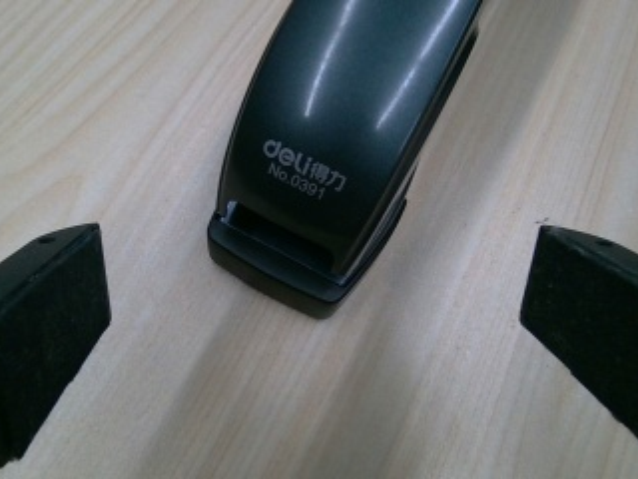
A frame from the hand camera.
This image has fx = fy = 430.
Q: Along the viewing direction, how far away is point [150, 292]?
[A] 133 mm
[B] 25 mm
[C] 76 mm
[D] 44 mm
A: A
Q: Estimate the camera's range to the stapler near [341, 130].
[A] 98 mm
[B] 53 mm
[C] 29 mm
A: A
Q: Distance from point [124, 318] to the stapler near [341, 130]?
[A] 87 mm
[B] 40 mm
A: A
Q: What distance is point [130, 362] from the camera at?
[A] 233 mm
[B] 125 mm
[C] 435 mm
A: B
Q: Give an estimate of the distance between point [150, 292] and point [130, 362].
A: 22 mm
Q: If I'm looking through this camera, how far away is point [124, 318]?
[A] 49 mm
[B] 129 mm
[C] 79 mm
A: B
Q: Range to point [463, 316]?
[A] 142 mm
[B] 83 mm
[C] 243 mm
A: A
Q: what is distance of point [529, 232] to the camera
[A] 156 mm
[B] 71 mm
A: A
